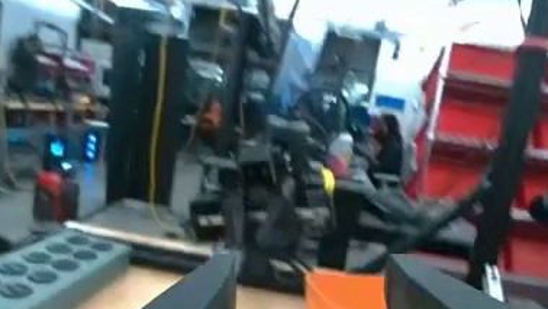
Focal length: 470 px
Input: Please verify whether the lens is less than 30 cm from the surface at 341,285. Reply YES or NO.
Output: NO
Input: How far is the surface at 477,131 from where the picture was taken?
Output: 291 cm
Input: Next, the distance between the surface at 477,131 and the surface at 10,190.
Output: 483 cm
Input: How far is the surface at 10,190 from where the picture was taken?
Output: 522 cm
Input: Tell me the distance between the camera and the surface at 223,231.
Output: 61 cm
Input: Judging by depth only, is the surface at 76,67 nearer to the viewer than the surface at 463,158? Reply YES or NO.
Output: NO
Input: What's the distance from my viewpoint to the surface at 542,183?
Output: 286 cm
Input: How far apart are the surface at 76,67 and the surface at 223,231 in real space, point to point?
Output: 559 cm
